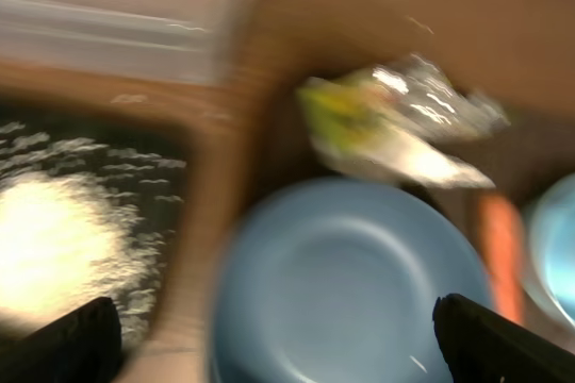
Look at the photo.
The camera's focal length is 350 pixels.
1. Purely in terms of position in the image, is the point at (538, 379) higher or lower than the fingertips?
The point at (538, 379) is lower in the image.
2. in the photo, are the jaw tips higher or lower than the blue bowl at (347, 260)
The jaw tips are lower in the photo.
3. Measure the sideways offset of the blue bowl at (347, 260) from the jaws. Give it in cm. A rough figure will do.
The side offset from the fingertips to the blue bowl at (347, 260) works out to 6 centimeters right.
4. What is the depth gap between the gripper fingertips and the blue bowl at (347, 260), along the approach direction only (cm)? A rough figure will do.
The approach depth from the fingertips to the blue bowl at (347, 260) is about 17 centimeters.
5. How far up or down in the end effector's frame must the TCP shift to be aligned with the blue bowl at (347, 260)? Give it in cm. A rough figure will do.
In the end effector's frame, the vertical correction needed to align with the blue bowl at (347, 260) is 11 centimeters down.
